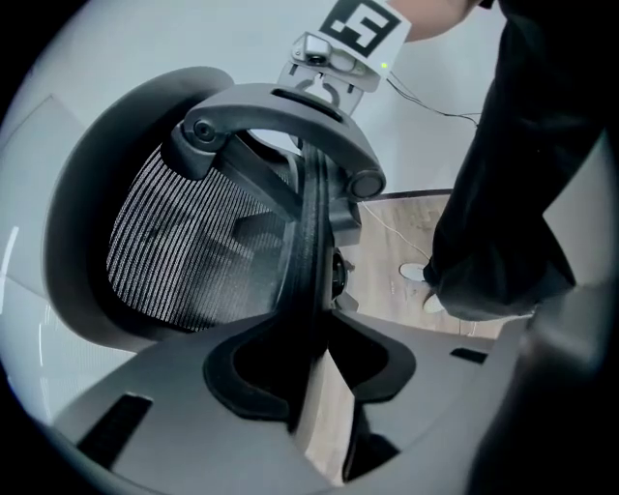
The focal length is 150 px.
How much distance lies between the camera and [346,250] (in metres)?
1.11

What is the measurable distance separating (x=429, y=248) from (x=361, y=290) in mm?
610

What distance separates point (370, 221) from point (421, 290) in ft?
2.10

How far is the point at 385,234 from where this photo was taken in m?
1.06

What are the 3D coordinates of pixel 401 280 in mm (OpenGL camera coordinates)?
(645, -245, -902)

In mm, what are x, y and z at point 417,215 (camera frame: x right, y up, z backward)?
(889, 252, -1026)

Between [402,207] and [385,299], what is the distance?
0.77m

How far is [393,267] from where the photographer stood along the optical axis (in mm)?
956

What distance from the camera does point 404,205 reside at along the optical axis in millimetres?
1089

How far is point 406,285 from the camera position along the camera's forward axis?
879 millimetres

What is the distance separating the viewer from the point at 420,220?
1004mm

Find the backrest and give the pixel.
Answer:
[184,252]

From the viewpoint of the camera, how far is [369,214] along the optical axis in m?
1.16

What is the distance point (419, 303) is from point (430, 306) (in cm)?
8.8

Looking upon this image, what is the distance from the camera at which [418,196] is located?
3.544 feet
